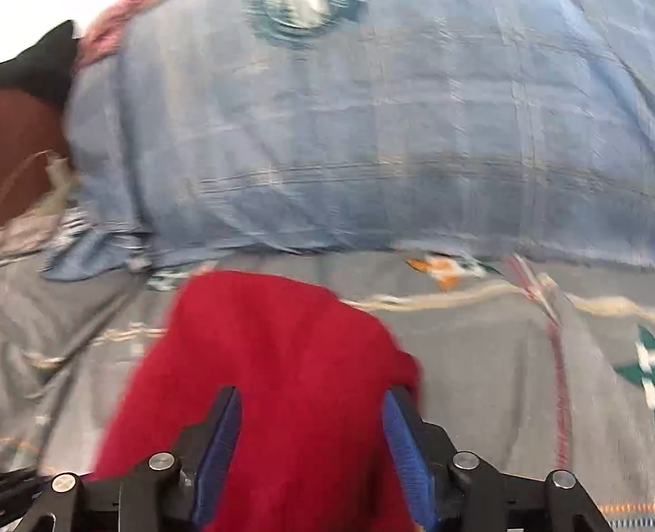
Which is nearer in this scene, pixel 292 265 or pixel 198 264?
pixel 292 265

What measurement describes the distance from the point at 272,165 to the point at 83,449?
1.268 feet

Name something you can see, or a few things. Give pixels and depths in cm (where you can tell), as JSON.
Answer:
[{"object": "garment", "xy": [281, 356]}, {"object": "blue plaid pillow", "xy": [416, 132], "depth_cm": 34.7}]

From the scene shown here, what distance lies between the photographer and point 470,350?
0.244m

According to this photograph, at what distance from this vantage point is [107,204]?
0.495 m

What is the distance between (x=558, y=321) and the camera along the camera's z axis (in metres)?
0.231

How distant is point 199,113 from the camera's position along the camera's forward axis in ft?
1.402

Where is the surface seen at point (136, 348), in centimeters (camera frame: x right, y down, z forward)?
(-21.7, 9.1, 33.9)

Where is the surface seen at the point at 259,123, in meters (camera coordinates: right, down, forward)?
(-0.083, -0.182, 0.404)

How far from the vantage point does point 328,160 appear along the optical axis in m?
0.388

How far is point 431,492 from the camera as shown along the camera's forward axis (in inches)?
2.44

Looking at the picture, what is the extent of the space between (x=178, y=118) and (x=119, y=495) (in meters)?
0.504

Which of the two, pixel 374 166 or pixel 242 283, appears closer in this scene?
pixel 242 283

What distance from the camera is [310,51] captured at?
356mm

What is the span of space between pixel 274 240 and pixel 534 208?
1.081 ft

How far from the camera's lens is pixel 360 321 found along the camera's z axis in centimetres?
19.5

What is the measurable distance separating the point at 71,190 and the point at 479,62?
0.741m

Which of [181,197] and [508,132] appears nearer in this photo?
[508,132]
